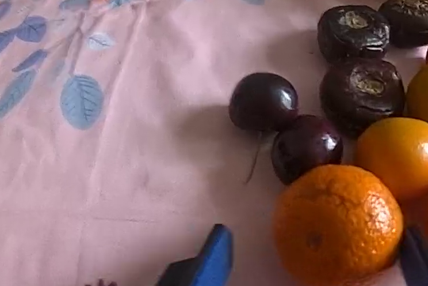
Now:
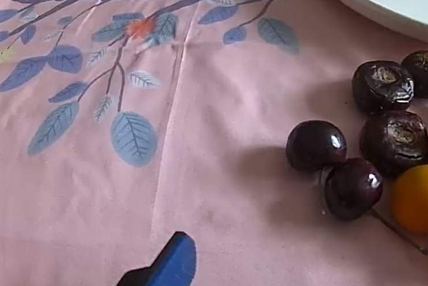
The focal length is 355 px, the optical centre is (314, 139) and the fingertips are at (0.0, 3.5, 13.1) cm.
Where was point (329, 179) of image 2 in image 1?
[277, 140]
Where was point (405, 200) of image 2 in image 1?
[370, 162]
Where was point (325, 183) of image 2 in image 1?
[273, 144]
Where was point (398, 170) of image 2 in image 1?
[361, 126]
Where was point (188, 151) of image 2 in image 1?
[133, 111]
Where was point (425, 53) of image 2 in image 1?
out of view
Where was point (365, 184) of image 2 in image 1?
[316, 146]
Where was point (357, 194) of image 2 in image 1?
[308, 157]
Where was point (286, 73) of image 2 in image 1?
[247, 24]
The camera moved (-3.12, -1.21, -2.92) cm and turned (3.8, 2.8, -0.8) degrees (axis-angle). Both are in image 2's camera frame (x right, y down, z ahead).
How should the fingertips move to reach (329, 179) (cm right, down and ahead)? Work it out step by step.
Same point in image 1: (277, 140)
Lens distortion: small
With the camera's turn undone = (277, 140) rotated by (-3.8, -2.8, 0.8) degrees = (259, 163)
Shift in x = 259 - 329 = -70 px
Pixels from centre = 259 - 314 = -55 px
Depth = (focal length * move right - pixels from centre * move ahead) / shift = (355 * (-3.12) - (-55) * (-2.92)) / (-70) = (-1107.6 - 160.6) / (-70) = -1268.2 / (-70) = 18.1 cm
Right of the camera = (x - centre x) * depth / focal length = (329 - 314) * 18.1 / 355 = 0.8 cm
Down from the camera = (y - centre y) * depth / focal length = (179 - 139) * 18.1 / 355 = 2.0 cm
From the fingertips = (right, down, depth) - fingertips = (0.8, 2.0, 18.1) - (0.0, 3.5, 13.1) = (0.8, -1.5, 5.0) cm
Would the fingertips close on that exact spot? no
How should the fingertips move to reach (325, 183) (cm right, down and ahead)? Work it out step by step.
Same point in image 1: (273, 144)
Lens distortion: small
With the camera's turn undone = (273, 144) rotated by (-3.8, -2.8, 0.8) degrees = (255, 167)
Shift in x = 255 - 325 = -70 px
Pixels from centre = 255 - 314 = -59 px
Depth = (focal length * move right - pixels from centre * move ahead) / shift = (355 * (-3.12) - (-59) * (-2.92)) / (-70) = (-1107.6 - 172.28) / (-70) = -1279.88 / (-70) = 18.3 cm
Right of the camera = (x - centre x) * depth / focal length = (325 - 314) * 18.3 / 355 = 0.6 cm
Down from the camera = (y - centre y) * depth / focal length = (183 - 139) * 18.3 / 355 = 2.3 cm
From the fingertips = (right, down, depth) - fingertips = (0.6, 2.3, 18.3) - (0.0, 3.5, 13.1) = (0.6, -1.2, 5.2) cm
Would the fingertips close on that exact spot? no
